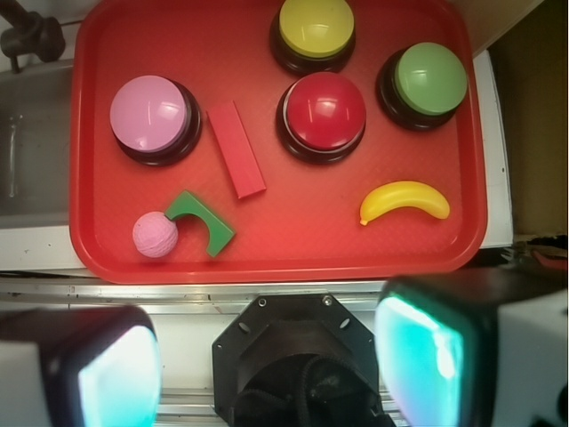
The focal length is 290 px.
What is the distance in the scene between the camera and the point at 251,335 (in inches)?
10.23

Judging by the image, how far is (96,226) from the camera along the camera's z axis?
28.1cm

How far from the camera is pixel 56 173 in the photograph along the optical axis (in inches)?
11.17

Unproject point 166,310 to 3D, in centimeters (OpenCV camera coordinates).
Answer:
(-9.9, 8.9, 27.6)

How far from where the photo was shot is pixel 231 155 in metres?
0.27

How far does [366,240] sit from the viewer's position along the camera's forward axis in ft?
0.94

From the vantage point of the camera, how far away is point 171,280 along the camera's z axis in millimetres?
271

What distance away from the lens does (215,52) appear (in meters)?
0.29

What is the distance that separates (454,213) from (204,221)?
248 millimetres

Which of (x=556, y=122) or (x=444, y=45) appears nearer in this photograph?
(x=556, y=122)

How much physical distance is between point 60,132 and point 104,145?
0.174 ft

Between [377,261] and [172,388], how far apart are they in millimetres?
233

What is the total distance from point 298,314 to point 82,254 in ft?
0.68

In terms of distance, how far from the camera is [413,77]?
0.26 m

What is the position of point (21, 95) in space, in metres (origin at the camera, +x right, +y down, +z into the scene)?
(-0.266, -0.131, 0.287)

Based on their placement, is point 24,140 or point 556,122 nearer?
point 556,122

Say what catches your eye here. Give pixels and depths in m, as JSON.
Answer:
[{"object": "green button", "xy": [428, 80], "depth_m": 0.264}, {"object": "red tray", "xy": [293, 253], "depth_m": 0.285}, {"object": "pink dimpled ball", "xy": [156, 233], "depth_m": 0.251}, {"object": "small dark green block", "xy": [206, 218], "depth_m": 0.258}]
